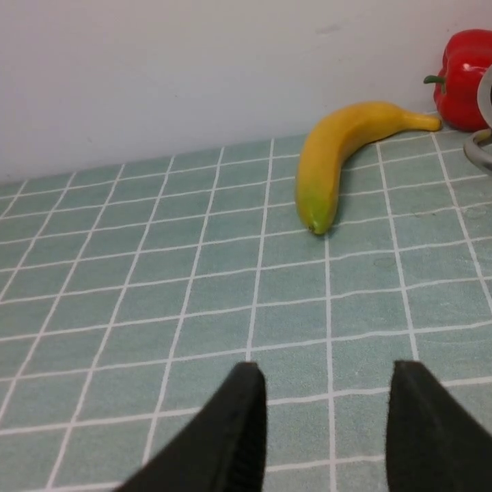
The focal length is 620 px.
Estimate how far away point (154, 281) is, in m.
0.413
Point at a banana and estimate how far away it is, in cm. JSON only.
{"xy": [370, 120], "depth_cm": 50.6}
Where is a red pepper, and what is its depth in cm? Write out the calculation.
Pixel: (476, 46)
Endpoints: (448, 123), (481, 29)
Span in the image = √((481 - 448)² + (123 - 29)²) = 100 px
Physical span ≈ 7.7 cm
Depth = focal length × physical span / span in the image = 620 × 7.7 / 100 = 47.7 cm
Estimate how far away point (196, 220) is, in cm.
46.6
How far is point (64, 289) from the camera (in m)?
0.421
